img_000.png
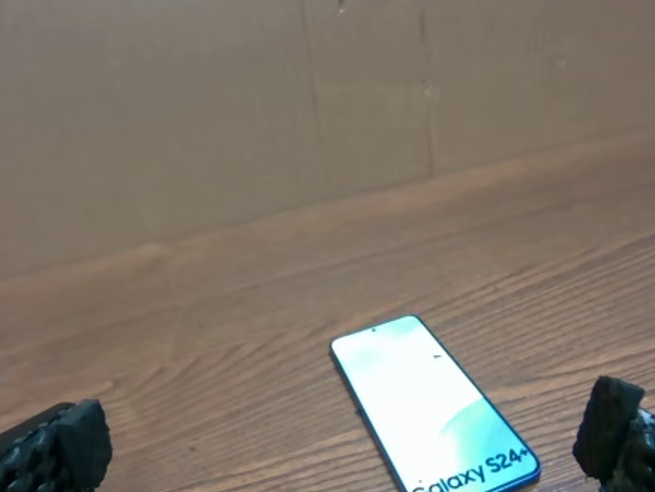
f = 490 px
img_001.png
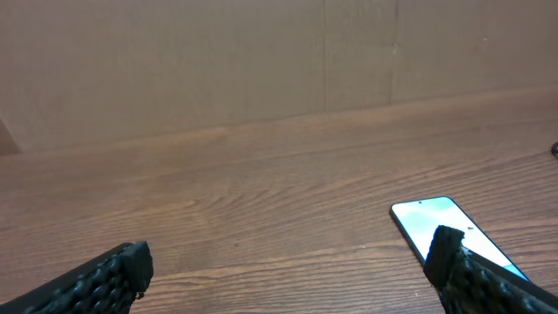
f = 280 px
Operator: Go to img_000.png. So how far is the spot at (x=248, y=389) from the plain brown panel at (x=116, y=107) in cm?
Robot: ~36.3 centimetres
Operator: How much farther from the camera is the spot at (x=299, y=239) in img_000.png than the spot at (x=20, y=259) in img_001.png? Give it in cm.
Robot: 21.5 centimetres
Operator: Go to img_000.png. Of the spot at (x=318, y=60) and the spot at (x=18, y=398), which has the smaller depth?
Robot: the spot at (x=18, y=398)
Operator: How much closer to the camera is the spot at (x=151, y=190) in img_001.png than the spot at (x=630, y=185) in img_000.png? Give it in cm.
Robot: 12.4 centimetres
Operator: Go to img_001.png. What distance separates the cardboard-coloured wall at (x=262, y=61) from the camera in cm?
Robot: ~56.1 centimetres
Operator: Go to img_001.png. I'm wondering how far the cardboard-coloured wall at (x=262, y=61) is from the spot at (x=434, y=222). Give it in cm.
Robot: ~41.8 centimetres
